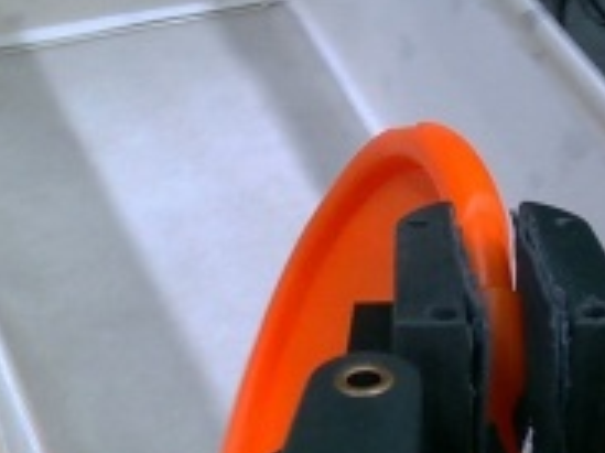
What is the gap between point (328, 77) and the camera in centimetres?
53.9

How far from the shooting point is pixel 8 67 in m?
0.498

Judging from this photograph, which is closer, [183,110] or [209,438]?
[209,438]

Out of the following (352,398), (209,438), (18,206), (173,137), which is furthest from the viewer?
(173,137)

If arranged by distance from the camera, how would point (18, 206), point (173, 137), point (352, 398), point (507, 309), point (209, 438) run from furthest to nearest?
point (173, 137)
point (18, 206)
point (209, 438)
point (507, 309)
point (352, 398)

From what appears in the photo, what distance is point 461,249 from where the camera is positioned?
0.329 feet

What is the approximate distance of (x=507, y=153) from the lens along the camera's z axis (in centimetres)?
40.9

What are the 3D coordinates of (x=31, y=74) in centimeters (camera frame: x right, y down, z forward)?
(-17.1, -9.9, 49.8)

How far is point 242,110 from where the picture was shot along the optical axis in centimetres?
51.0

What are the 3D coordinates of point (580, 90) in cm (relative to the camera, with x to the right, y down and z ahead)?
(13.8, -6.8, 34.0)

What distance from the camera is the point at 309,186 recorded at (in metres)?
0.486

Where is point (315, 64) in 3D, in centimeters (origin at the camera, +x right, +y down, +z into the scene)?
(1.2, -12.2, 54.5)

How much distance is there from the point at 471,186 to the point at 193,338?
0.314m

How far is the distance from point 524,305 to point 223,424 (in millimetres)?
329

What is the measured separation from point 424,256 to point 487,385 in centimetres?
1.9

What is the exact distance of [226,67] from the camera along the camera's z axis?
527mm

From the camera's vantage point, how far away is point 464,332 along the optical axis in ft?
0.254

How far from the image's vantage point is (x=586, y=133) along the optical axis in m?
0.347

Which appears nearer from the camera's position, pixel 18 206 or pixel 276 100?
pixel 18 206

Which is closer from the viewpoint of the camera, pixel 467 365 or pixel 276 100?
pixel 467 365

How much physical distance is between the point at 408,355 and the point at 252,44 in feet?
1.613

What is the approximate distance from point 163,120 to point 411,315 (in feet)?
1.424

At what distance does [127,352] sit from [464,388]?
35.5 cm
